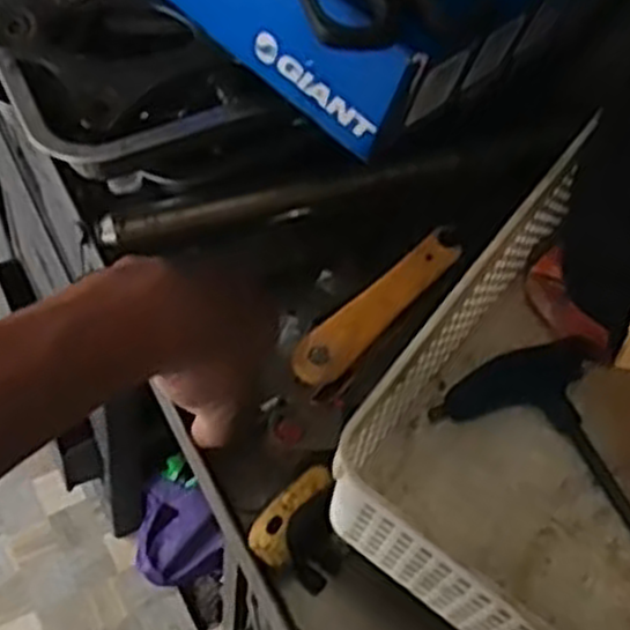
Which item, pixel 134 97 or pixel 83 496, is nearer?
pixel 134 97

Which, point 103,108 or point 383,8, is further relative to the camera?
point 103,108

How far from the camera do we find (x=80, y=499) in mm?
1350

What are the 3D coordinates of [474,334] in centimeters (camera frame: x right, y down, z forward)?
(8.7, 1.2, 51.6)

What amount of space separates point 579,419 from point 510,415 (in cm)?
3.5

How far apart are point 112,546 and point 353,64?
40.92 inches

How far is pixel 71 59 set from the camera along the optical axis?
1.685 ft

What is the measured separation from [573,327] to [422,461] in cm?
11.9

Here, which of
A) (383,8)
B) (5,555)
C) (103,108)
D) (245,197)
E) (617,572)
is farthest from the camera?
(5,555)

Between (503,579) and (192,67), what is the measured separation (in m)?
0.31

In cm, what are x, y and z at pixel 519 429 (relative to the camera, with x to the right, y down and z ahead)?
(10.6, 6.0, 48.6)

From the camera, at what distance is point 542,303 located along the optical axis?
52.3 cm

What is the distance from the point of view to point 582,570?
453 mm

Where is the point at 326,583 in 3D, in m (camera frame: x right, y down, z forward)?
(0.006, 0.140, 0.470)

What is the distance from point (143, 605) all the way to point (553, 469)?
3.099 ft

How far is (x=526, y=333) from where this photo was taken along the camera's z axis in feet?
1.72

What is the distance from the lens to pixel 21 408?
0.32 meters

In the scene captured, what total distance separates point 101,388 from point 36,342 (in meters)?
0.04

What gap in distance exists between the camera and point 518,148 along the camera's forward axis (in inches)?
24.08

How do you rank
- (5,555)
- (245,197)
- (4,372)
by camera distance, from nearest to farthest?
(4,372) < (245,197) < (5,555)

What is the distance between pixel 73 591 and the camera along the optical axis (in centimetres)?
129.4

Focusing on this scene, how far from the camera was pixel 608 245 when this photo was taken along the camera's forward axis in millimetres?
469

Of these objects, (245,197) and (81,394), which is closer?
(81,394)
